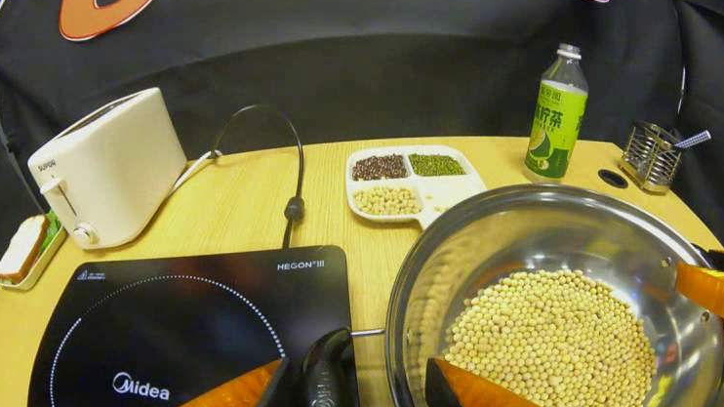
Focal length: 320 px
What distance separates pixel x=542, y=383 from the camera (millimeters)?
134 millimeters.
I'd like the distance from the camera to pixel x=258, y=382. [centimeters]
10.6 centimeters.
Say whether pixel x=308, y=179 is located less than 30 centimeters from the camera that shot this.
No.
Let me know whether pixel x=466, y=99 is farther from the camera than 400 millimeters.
Yes.
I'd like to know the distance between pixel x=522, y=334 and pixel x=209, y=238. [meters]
0.299 meters.
